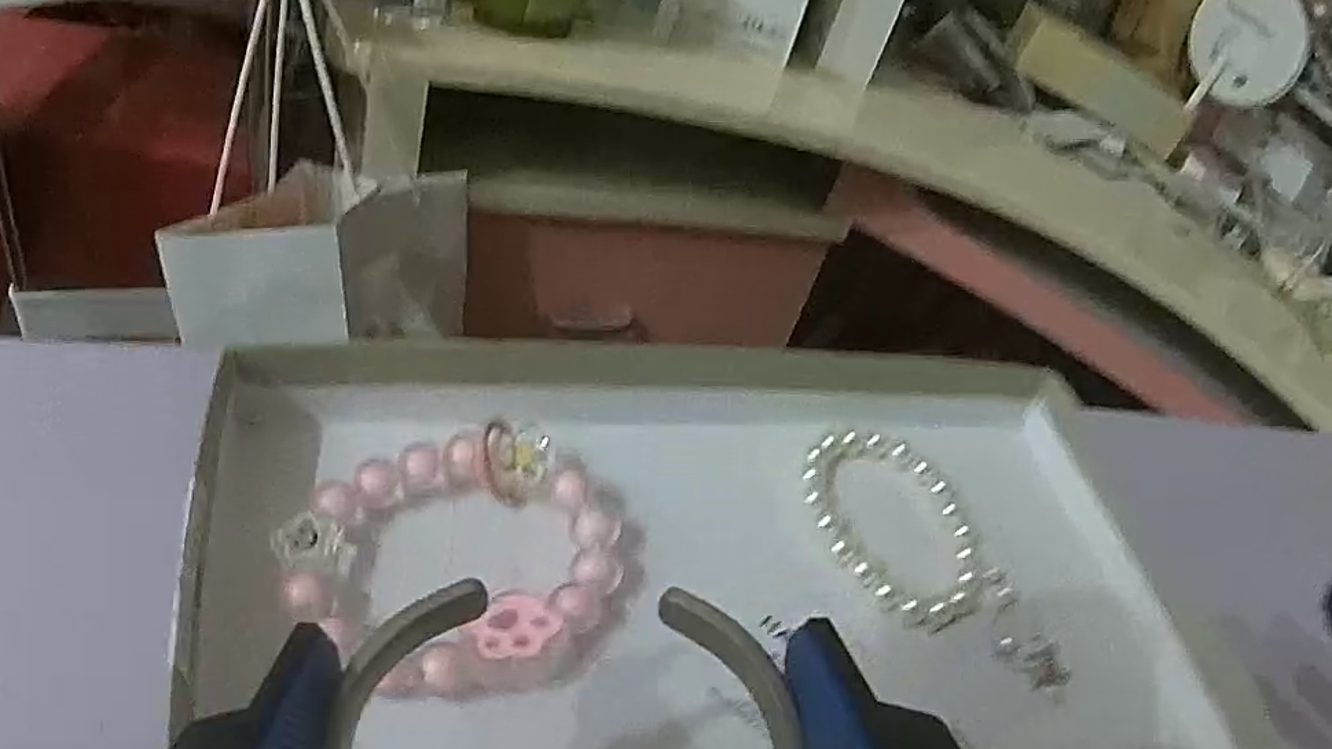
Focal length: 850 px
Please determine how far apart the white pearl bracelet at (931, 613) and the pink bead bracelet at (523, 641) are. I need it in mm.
About 123 millimetres apart.
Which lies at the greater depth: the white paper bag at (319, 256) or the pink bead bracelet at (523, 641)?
The farther one is the white paper bag.
